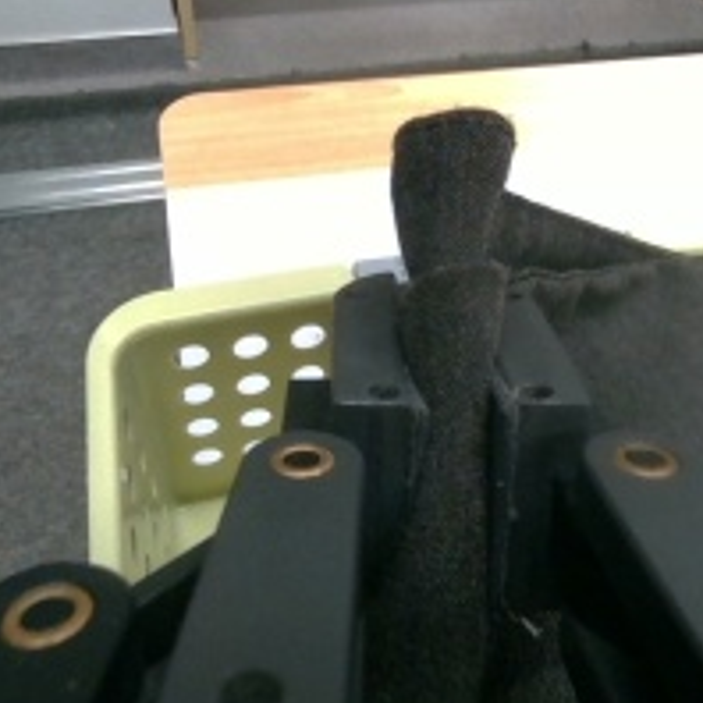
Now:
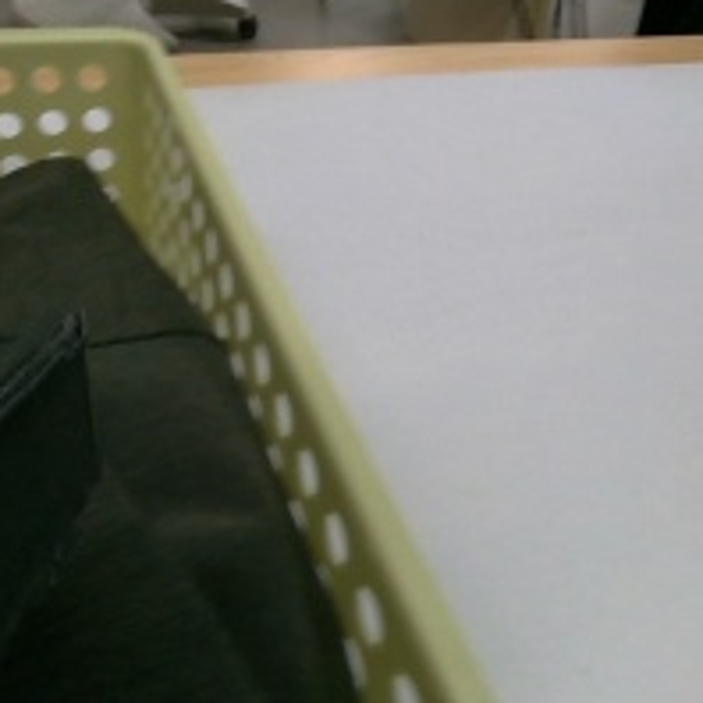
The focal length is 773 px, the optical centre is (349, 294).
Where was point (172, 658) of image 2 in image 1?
on the gripper
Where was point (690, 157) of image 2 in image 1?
out of view
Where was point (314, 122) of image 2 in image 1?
out of view
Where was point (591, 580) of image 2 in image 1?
out of view
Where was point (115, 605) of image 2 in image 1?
on the gripper
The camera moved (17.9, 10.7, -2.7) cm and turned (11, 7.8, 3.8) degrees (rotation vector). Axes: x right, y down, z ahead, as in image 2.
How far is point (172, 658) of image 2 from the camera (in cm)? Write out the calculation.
In image 1: it moves with the camera, so can't triangulate
Depth ≈ 8.9 cm
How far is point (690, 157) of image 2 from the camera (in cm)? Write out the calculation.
In image 1: out of view, so can't triangulate
Depth ≈ 42.6 cm
